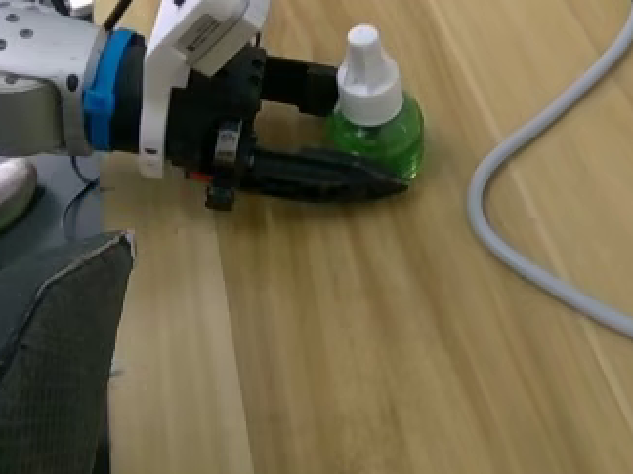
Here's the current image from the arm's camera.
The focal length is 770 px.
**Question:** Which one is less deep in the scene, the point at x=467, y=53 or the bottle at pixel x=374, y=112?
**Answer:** bottle at pixel x=374, y=112

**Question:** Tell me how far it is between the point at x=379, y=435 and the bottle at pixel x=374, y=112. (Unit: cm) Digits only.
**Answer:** 12.8

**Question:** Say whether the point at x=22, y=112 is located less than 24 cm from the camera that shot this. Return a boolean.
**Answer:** false

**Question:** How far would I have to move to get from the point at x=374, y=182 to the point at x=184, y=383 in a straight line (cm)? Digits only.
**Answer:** 11.6

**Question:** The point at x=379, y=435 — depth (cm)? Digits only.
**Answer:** 29.2

